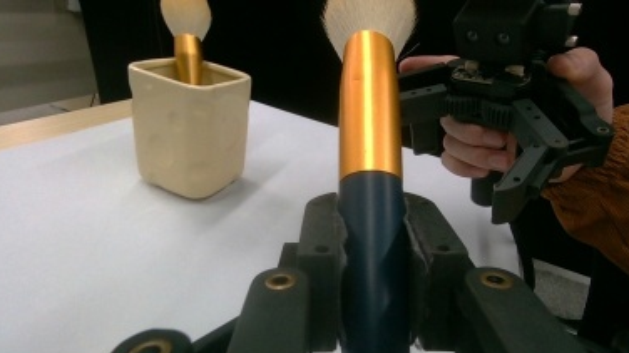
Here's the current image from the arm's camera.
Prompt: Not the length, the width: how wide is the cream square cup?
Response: around 96 mm

